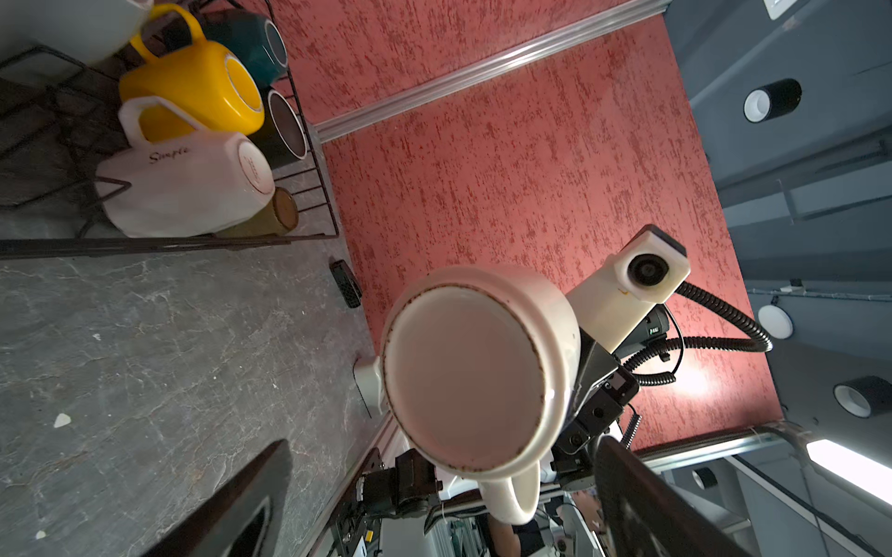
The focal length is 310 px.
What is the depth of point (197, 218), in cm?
27.3
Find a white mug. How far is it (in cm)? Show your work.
Pixel: (200, 177)
Edges: (158, 236), (206, 128)
Span in pixels = √((206 − 158)² + (236 − 128)²) = 118 px
True span ≈ 10.0 cm
Distance = focal length × true span ÷ span in pixels = 310 × 10.0 ÷ 118 = 26.3 cm
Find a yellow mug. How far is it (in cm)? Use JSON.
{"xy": [200, 76], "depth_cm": 28.8}
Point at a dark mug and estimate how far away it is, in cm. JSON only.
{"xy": [280, 138], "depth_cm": 37.8}
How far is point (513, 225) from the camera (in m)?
0.84
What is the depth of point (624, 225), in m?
0.81
